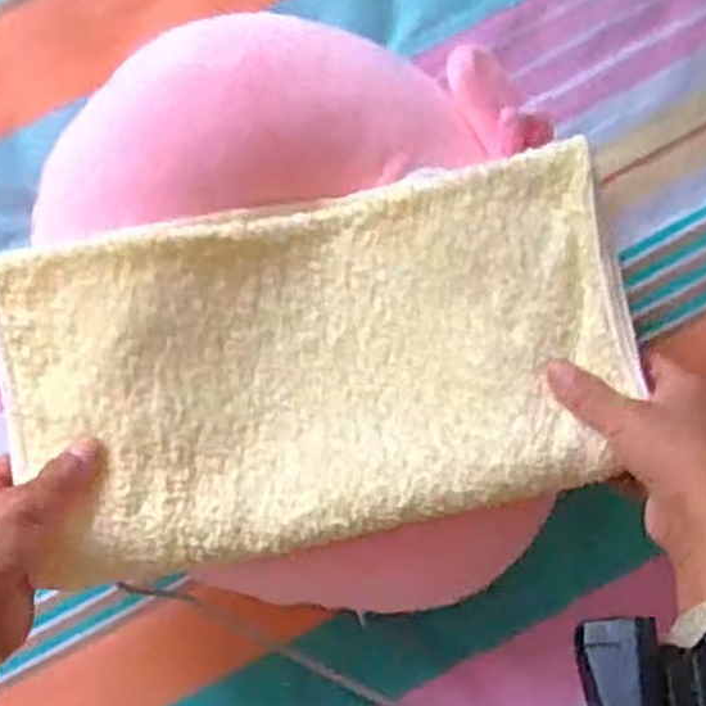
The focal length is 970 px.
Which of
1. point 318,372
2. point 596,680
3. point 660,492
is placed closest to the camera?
point 596,680

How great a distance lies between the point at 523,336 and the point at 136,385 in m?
0.20

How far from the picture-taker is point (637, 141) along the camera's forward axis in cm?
60.5

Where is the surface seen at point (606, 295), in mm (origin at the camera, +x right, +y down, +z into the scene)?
(127, -26, 500)

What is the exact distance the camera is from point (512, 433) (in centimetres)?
48.7

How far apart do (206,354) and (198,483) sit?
0.215 feet

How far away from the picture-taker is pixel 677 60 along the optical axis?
1.991ft

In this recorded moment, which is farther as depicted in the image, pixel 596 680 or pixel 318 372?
pixel 318 372

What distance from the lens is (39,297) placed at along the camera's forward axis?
484mm

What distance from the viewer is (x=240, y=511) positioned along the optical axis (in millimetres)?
478

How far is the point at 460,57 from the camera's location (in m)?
0.54

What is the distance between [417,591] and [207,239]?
0.23m

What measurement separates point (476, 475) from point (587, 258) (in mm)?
122

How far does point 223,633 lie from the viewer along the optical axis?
1.816ft

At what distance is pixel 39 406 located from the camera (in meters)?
0.48

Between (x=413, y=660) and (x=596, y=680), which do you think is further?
(x=413, y=660)

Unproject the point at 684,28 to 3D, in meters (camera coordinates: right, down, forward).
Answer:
(0.192, -0.183, 0.608)

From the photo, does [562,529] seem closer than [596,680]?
No

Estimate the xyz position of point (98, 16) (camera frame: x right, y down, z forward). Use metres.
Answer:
(-0.143, -0.183, 0.575)

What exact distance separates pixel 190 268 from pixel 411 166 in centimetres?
12.9

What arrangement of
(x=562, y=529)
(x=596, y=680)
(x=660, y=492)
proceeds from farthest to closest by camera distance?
(x=562, y=529) → (x=660, y=492) → (x=596, y=680)

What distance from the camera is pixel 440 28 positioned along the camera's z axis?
59.3cm

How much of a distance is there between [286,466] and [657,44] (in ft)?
1.10
